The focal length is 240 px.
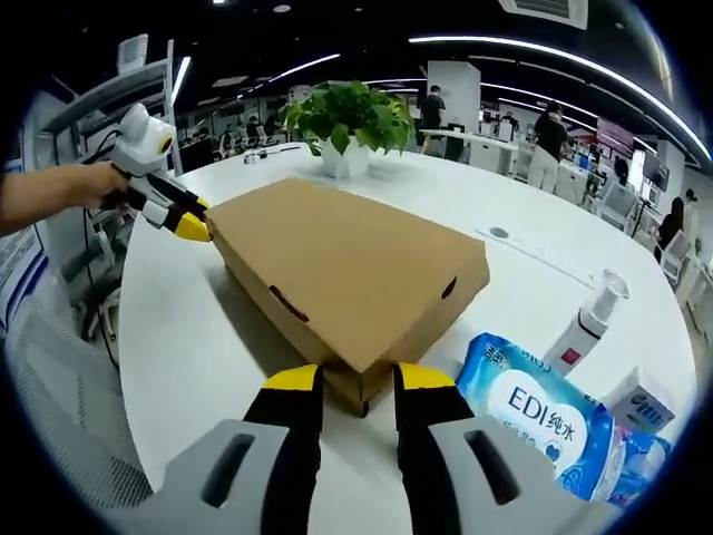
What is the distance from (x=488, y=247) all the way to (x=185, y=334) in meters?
0.445

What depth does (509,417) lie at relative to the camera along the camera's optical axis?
0.105 m

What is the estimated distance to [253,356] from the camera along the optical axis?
19.6 cm

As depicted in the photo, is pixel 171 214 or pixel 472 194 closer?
pixel 171 214

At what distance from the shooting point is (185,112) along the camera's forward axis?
12.471 feet

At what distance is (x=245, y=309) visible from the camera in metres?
0.245

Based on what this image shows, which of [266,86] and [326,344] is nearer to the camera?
[326,344]

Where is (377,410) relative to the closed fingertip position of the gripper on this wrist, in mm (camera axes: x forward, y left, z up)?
(29, -4, -59)

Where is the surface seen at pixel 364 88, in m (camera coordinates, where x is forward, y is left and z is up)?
(0.474, -0.018, 0.441)

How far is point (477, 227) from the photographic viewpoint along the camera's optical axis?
396mm

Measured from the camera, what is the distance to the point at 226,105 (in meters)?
4.446

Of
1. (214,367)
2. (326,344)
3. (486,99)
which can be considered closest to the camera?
(326,344)

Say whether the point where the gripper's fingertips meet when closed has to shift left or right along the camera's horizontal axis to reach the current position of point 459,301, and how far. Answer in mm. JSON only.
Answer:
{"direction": "right", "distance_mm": 63}

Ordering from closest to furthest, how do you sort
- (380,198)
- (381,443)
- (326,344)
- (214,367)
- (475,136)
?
(326,344) < (381,443) < (214,367) < (380,198) < (475,136)

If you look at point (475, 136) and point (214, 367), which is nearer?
point (214, 367)

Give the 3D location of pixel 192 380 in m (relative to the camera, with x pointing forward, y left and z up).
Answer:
(0.164, 0.160, -0.114)

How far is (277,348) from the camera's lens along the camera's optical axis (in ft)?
0.672

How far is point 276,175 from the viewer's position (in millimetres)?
728

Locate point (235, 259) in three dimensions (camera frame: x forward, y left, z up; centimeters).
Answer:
(18.5, 10.6, 0.4)

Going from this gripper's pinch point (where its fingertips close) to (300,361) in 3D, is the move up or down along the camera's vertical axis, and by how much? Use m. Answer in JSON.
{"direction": "down", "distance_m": 0.033}

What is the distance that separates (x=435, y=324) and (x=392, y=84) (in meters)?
6.640

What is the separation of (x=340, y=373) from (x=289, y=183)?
271 mm

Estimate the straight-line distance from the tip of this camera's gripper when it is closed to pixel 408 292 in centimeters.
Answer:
4.3

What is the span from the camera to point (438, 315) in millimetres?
139

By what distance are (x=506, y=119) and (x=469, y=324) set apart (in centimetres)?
537.5

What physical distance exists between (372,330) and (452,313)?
0.074 metres

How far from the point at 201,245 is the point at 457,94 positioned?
18.812ft
